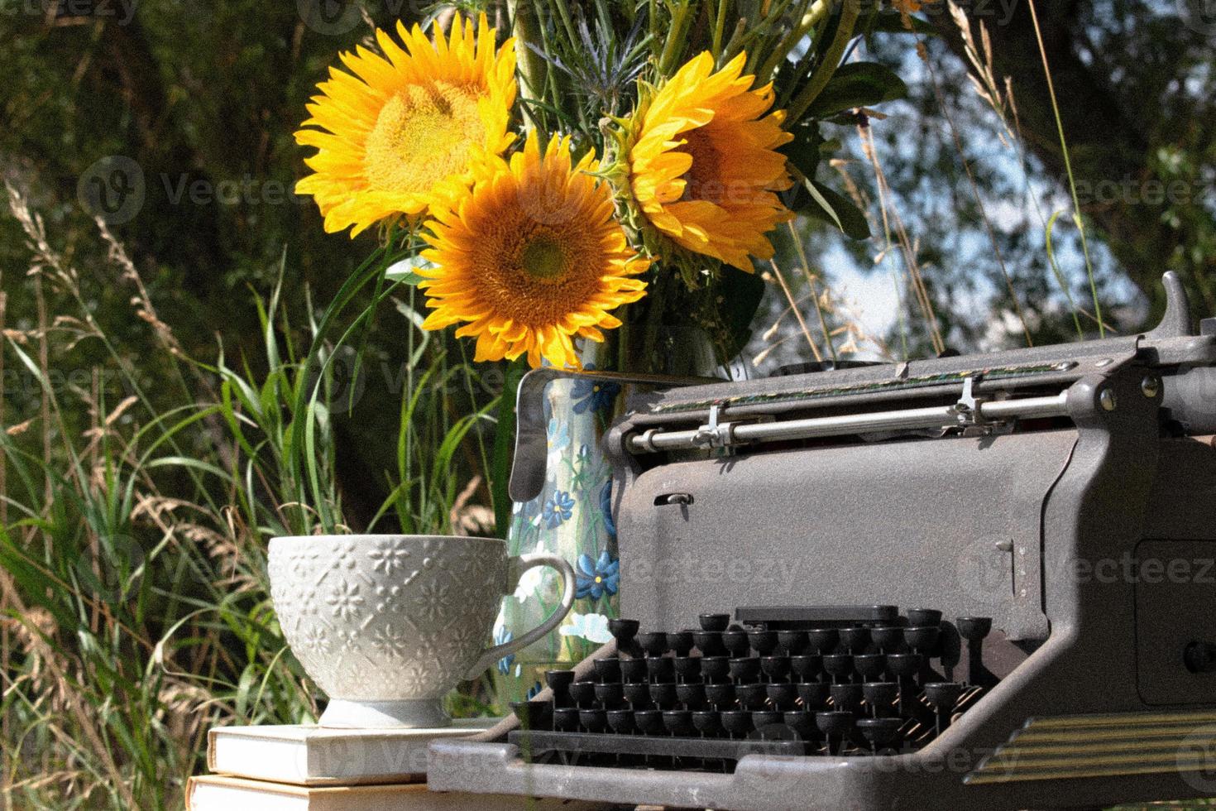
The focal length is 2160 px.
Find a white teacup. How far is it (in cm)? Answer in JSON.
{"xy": [396, 618], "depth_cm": 114.6}
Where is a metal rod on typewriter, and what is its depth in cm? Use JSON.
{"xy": [848, 424], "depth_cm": 109.9}
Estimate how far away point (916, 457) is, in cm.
108.9
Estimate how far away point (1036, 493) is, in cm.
101.8
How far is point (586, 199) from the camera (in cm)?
125.6
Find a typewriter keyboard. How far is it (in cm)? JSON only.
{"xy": [761, 689], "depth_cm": 101.3}
